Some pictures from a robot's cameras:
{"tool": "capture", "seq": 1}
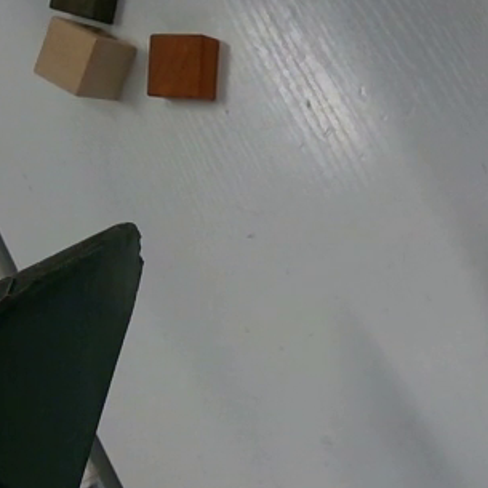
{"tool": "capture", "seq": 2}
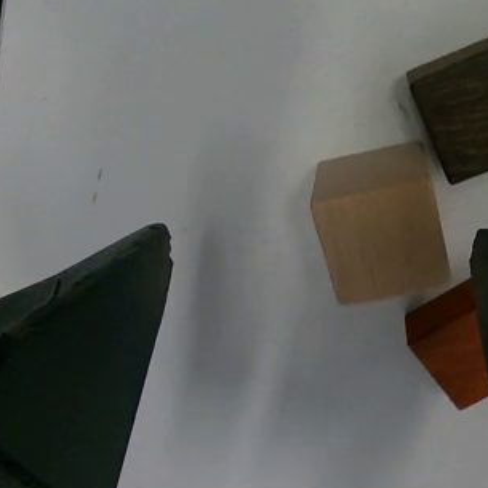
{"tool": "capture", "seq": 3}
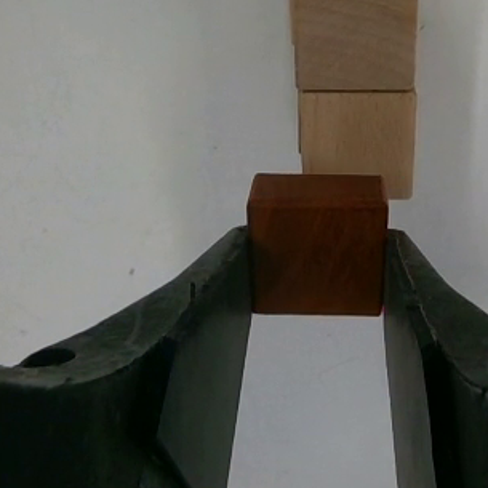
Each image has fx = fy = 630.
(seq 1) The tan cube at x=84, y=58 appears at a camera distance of 11 inches.
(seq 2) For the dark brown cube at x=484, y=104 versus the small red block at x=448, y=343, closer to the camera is the dark brown cube.
